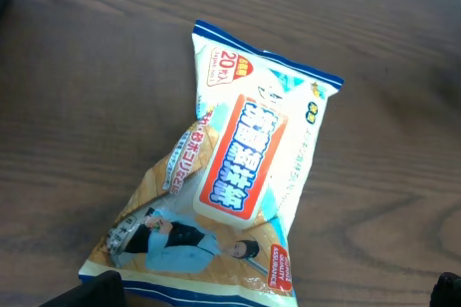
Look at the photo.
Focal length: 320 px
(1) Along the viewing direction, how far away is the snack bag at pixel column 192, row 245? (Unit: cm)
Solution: 20.4 cm
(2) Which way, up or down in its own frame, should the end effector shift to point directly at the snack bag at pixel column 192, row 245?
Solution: Down
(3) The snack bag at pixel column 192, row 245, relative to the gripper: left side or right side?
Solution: Left
